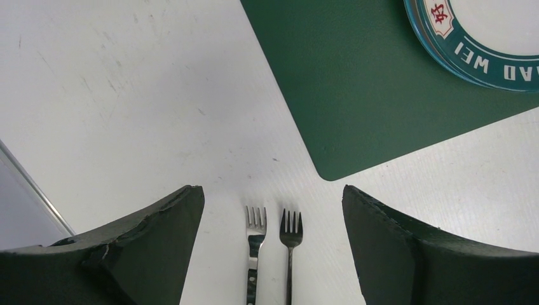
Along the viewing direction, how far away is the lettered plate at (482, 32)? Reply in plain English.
22cm.
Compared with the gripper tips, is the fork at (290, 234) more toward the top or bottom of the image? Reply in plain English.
The fork at (290, 234) is closer to the bottom edge than the gripper tips.
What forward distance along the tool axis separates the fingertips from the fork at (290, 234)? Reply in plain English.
Close to 5cm.
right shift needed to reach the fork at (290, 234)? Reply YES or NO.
YES.
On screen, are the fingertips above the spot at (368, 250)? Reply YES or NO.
YES.
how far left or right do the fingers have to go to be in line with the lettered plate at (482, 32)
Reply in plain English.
It comes to 17cm to the right.
